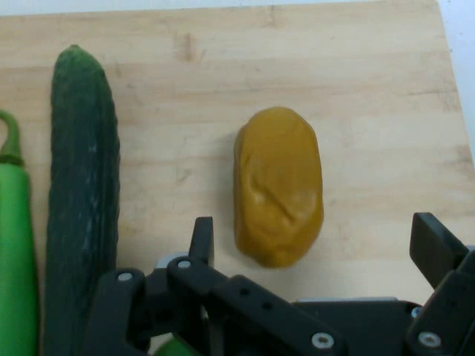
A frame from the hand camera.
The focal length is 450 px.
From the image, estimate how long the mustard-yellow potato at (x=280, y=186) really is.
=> 4 inches
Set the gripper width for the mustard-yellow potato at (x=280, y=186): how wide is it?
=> 2 inches
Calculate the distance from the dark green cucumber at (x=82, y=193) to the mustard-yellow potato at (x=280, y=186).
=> 4 inches
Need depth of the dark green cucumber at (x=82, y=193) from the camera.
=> 10 inches
